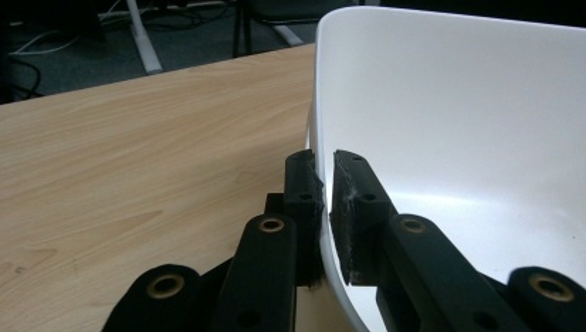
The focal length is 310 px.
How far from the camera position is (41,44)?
1520 mm

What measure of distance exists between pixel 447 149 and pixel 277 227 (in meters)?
0.20

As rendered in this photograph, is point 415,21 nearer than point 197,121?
Yes

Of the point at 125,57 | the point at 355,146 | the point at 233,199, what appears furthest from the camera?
the point at 125,57

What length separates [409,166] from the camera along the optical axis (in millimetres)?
241

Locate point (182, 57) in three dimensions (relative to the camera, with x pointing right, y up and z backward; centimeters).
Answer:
(-55.1, 54.1, -153.8)

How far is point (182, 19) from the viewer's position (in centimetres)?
182.5

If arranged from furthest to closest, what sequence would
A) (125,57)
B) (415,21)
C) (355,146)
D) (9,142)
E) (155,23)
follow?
1. (155,23)
2. (125,57)
3. (9,142)
4. (355,146)
5. (415,21)

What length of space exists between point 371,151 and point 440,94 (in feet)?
0.20

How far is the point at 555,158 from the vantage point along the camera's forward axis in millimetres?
232

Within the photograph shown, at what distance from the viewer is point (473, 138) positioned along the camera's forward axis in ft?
0.75

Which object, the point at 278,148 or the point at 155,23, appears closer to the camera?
the point at 278,148

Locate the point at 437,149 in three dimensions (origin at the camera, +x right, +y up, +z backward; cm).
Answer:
(11.1, 1.2, -23.4)

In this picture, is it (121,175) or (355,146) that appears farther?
(121,175)

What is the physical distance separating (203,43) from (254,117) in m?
1.52

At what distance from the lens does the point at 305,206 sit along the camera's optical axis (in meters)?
0.08

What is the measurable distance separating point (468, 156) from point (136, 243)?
0.847ft

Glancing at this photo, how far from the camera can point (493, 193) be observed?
25.1 cm

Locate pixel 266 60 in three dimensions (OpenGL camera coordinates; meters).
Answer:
(-0.036, 0.141, -0.412)

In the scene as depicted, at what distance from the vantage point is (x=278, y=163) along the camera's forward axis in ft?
0.94

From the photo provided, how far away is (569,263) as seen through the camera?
0.722ft

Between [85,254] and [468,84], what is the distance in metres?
0.29

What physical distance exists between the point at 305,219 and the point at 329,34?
5.43 inches
